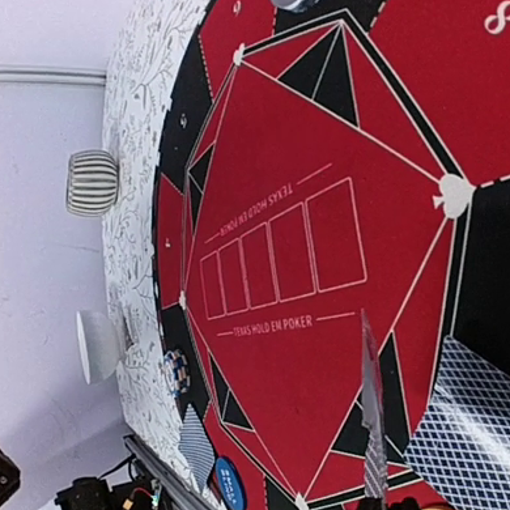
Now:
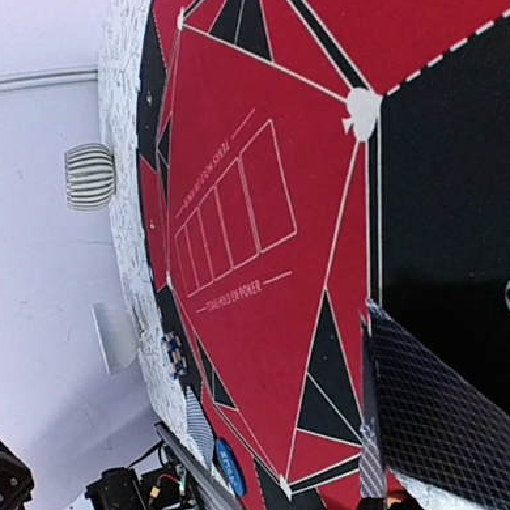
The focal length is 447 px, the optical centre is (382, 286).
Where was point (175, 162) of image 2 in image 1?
[213, 191]
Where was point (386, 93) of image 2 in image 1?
[480, 185]
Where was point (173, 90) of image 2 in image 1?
[220, 121]
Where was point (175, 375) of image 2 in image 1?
[176, 393]
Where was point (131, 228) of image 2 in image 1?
[133, 241]
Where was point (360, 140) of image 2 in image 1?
[449, 217]
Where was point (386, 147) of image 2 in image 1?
[474, 227]
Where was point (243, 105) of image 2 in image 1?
[316, 157]
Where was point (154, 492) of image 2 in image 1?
[127, 504]
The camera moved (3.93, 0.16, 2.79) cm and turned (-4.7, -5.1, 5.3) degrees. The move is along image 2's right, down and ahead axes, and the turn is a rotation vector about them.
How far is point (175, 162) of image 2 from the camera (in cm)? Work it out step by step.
In image 1: (213, 191)
Lens distortion: too large to triangulate
Estimated depth ~ 26.6 cm
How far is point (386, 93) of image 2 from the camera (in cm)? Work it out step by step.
In image 1: (480, 185)
Lens distortion: too large to triangulate
Estimated depth ~ 10.6 cm
